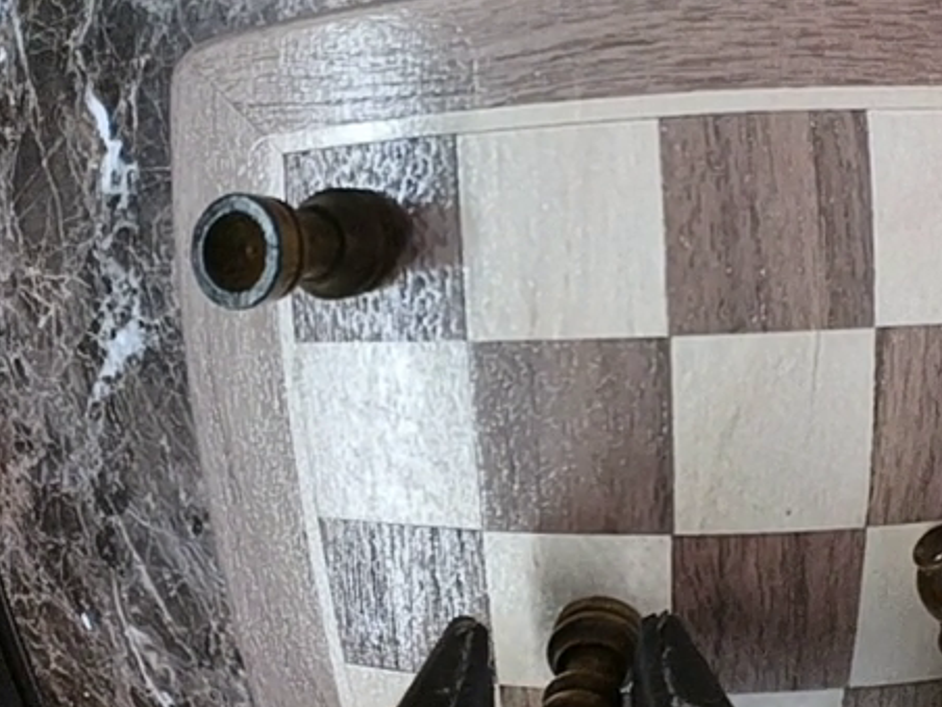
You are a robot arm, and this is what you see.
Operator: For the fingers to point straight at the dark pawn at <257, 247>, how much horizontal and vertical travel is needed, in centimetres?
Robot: 3.7 left, 5.7 up
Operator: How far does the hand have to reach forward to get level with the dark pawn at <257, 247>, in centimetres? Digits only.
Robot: 1.3
